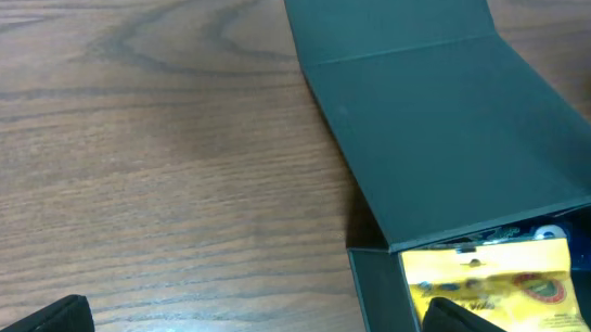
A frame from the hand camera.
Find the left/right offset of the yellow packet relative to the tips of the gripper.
16.8 cm to the right
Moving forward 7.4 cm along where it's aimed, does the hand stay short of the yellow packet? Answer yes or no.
yes
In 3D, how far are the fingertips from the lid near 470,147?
24.0 cm
